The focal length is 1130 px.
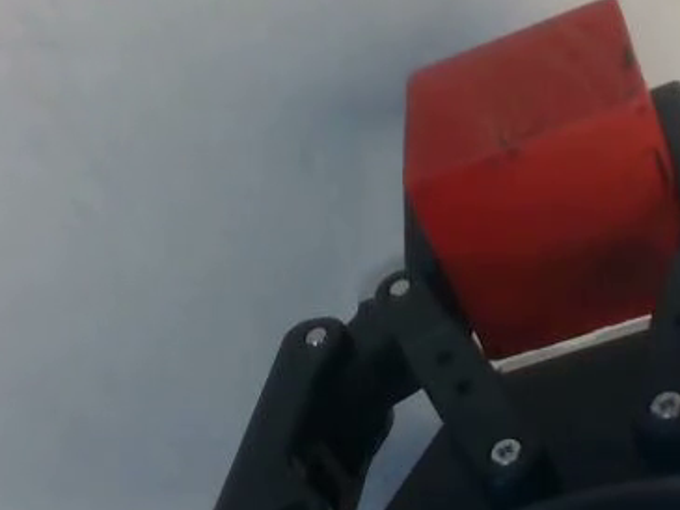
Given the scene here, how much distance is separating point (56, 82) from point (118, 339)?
9.5cm

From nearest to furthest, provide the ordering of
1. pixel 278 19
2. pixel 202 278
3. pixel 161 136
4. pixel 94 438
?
1. pixel 278 19
2. pixel 161 136
3. pixel 202 278
4. pixel 94 438

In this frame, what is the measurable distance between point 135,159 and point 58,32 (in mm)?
43

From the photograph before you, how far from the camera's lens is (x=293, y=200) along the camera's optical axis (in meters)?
0.360

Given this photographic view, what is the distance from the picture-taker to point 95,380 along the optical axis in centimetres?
40.8

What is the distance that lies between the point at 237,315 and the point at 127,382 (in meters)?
0.052

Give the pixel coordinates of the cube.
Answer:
[546,188]

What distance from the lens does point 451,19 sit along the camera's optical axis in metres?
0.322

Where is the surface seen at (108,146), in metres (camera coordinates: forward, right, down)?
(0.354, -0.070, -0.033)

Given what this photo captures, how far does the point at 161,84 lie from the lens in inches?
13.43

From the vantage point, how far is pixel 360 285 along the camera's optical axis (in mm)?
377

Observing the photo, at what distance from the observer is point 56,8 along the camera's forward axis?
331 mm

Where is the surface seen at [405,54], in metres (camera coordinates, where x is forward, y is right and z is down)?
(0.330, 0.019, -0.057)

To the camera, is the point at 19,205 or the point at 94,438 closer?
the point at 19,205

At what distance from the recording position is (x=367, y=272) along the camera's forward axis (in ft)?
1.224

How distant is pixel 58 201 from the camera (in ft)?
1.203

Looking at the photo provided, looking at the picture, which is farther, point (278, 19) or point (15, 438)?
point (15, 438)

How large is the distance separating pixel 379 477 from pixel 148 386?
94 mm
